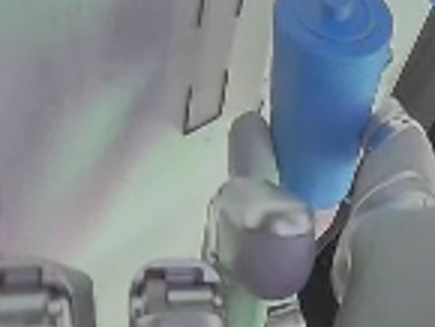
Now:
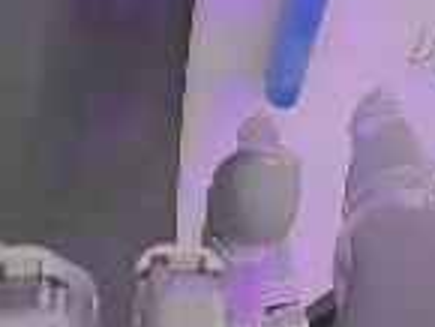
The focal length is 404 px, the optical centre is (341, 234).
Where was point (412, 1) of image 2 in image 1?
[166, 64]
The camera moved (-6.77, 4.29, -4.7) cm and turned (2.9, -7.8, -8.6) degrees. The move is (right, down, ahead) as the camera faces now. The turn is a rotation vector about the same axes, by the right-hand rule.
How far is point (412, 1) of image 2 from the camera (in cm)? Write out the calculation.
In image 1: (166, 64)
Lens distortion: too large to triangulate
Depth: about 17.8 cm
